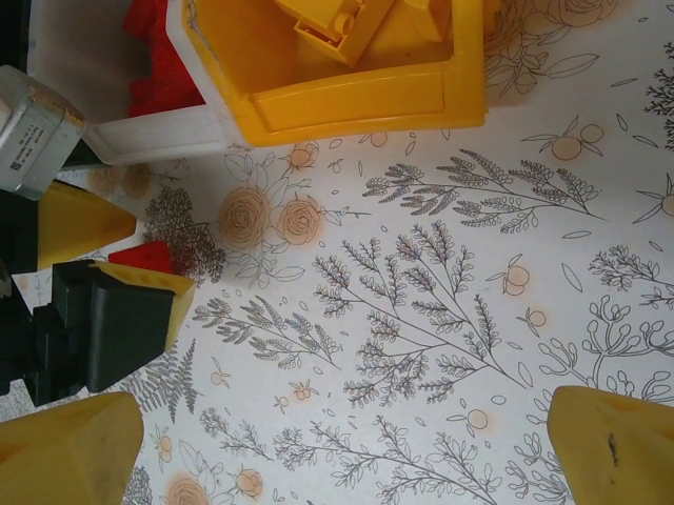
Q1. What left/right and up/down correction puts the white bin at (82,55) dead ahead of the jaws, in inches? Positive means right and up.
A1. (-6, 3)

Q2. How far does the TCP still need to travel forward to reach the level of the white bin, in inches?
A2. 8

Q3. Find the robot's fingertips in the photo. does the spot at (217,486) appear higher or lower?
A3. lower

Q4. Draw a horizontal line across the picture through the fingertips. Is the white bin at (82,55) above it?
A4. yes

